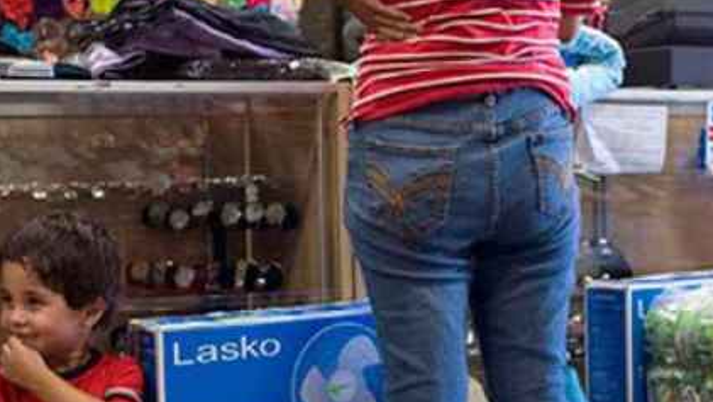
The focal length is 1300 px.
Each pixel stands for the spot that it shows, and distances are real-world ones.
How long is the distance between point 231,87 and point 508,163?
36.2 inches

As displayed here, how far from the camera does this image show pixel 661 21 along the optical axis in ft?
10.0

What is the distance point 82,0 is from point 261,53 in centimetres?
250

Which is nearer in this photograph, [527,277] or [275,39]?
[527,277]

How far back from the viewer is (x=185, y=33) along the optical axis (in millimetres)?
2670

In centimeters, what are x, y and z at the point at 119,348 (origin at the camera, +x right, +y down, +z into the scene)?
(-44, 27, 248)

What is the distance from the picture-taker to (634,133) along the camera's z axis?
297cm

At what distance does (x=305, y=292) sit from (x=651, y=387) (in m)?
0.76

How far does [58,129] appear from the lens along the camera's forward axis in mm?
2814

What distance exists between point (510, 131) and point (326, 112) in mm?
894

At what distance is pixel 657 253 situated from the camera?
3.31m

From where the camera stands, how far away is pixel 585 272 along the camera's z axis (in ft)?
9.88

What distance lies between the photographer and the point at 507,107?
1.89 meters

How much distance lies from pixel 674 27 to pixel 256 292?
1.17 metres

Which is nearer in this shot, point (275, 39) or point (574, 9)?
point (574, 9)

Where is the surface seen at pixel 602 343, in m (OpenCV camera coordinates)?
(0.51, 0.29, 2.66)

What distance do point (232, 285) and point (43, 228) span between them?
2.99ft

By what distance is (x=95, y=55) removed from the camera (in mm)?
2722

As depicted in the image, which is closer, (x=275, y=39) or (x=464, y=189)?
(x=464, y=189)

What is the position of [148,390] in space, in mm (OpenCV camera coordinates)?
(-345, 317, 2234)

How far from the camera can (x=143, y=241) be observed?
3.09 meters
